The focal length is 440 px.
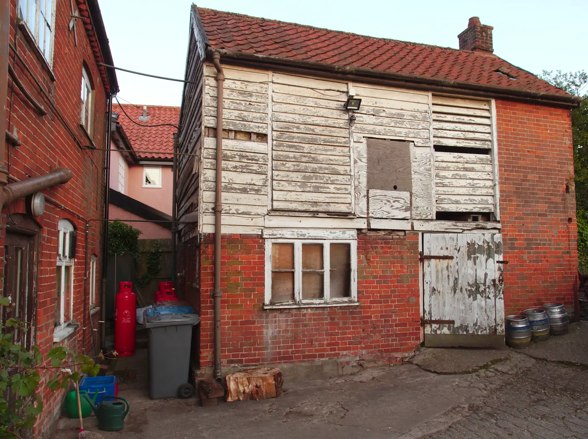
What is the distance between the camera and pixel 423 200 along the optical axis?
828cm

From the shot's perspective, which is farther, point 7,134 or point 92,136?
point 92,136

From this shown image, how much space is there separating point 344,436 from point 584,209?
56.2 feet

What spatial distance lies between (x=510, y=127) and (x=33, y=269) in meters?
8.75

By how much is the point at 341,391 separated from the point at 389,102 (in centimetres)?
520

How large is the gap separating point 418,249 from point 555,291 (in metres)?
3.37

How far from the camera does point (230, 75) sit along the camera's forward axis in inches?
289

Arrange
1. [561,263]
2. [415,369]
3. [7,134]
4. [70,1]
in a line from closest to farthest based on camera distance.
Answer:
[7,134]
[70,1]
[415,369]
[561,263]

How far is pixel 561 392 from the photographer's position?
624cm

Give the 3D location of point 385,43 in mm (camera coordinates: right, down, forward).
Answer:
(2163, -4166, 10336)

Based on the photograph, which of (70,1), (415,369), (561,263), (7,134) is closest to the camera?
(7,134)

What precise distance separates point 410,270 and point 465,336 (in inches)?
64.2

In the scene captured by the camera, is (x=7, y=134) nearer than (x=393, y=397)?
Yes

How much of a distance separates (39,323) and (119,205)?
31.0 feet

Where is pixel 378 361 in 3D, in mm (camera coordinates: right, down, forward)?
(1500, 2509, 7758)

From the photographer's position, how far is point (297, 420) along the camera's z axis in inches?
224

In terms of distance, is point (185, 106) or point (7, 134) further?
point (185, 106)

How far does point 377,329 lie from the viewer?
25.6 ft

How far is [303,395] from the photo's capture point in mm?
6590

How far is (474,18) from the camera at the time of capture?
1188cm

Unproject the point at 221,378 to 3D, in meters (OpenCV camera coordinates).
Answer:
(-1.12, 2.45, 6.71)

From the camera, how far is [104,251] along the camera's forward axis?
32.9ft

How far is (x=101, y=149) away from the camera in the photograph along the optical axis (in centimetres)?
675
